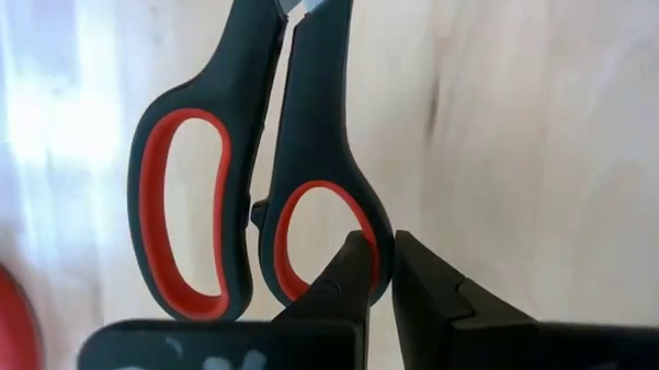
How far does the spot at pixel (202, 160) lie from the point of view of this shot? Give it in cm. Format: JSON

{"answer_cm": 20.5}

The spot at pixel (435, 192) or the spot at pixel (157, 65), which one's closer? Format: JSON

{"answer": "spot at pixel (435, 192)"}

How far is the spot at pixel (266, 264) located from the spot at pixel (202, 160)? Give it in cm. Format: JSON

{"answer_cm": 12.3}

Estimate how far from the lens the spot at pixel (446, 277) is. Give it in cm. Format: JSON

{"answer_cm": 7.2}

